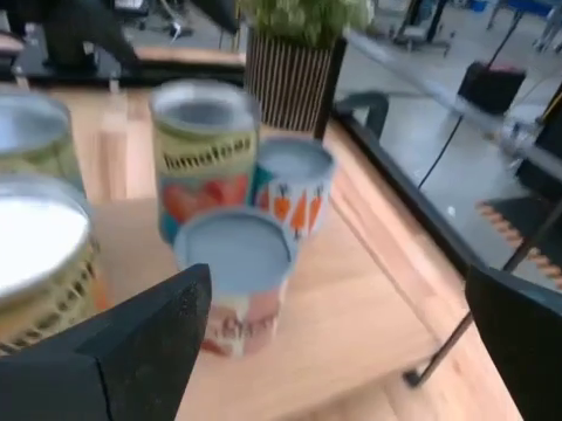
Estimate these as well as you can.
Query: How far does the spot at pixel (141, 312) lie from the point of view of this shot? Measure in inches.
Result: roughly 2.9 in
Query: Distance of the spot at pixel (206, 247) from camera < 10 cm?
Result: no
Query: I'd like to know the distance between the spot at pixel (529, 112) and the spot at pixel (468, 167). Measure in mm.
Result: roughly 1233 mm
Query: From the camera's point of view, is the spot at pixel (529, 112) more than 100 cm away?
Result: yes
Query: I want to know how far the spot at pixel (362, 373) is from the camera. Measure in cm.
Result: roughly 21.5 cm
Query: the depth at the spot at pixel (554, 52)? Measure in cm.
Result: roughly 449.2 cm
